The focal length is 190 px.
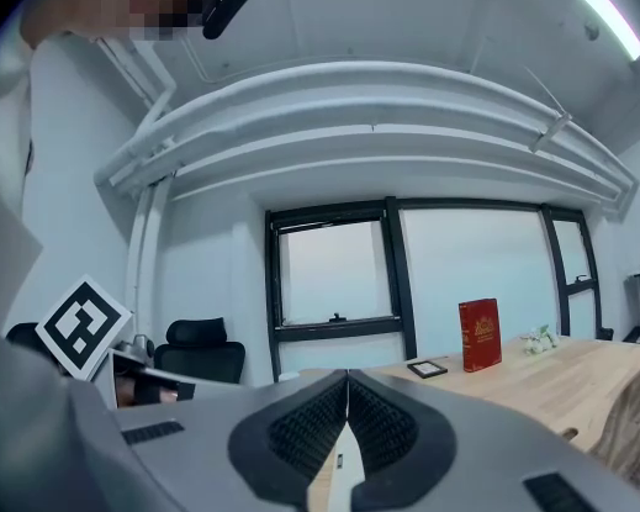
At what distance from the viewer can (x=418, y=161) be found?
1044 mm

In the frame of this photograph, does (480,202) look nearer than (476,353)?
No

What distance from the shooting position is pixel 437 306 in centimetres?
107.4

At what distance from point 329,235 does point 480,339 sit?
1082 millimetres

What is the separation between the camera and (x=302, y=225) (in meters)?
1.356

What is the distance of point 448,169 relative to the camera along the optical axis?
0.994 metres

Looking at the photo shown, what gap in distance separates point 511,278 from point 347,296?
4.359ft

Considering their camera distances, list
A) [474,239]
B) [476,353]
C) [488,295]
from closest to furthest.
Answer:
[476,353] < [488,295] < [474,239]

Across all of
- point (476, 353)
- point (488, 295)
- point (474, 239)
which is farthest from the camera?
point (474, 239)

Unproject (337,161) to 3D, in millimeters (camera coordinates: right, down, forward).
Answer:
(97, -599, 1119)

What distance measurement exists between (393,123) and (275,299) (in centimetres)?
127.9

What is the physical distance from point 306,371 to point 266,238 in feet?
3.007

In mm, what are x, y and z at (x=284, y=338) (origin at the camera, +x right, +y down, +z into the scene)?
(-248, 543, 1168)

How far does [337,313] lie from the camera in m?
1.202

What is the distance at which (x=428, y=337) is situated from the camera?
1030mm

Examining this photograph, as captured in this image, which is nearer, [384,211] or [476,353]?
[476,353]

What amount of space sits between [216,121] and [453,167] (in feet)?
4.782

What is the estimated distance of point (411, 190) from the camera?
1.167 meters

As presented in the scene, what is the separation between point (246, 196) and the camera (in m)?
1.166

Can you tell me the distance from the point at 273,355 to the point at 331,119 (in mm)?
1437

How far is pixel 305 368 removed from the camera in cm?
113.6

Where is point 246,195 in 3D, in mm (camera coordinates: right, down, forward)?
(-477, -390, 1168)
